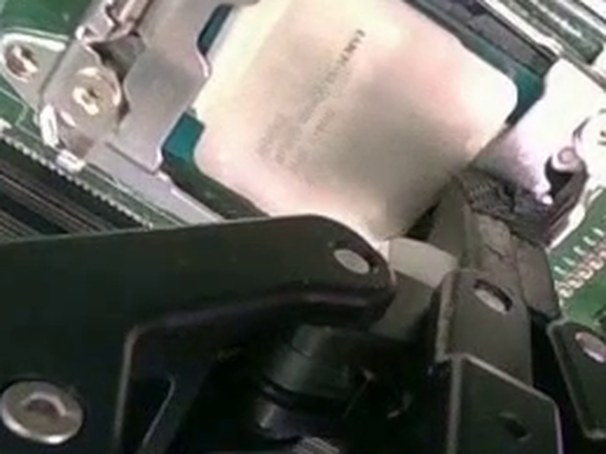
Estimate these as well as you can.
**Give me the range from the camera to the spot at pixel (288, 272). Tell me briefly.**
Around 10.1 cm.

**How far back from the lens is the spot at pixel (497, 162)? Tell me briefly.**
Roughly 15.0 cm from the viewpoint.

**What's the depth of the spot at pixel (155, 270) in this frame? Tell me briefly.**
It's 9.3 cm away.

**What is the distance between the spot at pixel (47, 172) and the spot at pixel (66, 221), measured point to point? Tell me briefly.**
Roughly 0.9 cm in a straight line.

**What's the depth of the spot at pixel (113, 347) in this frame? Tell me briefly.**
I'd estimate 8.1 cm.

